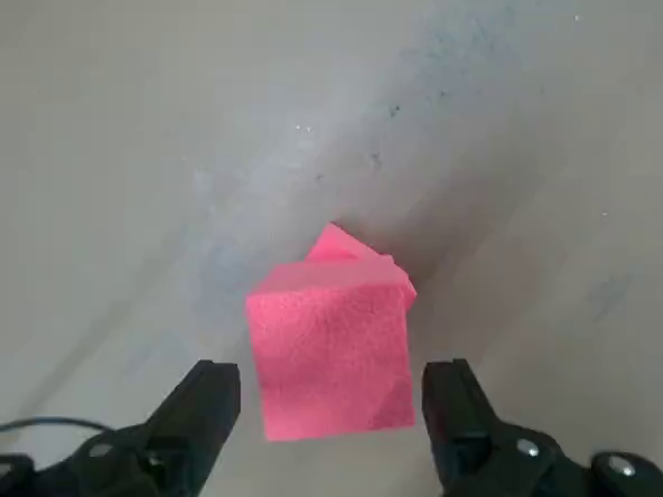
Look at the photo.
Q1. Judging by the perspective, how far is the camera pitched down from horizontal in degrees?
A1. 82

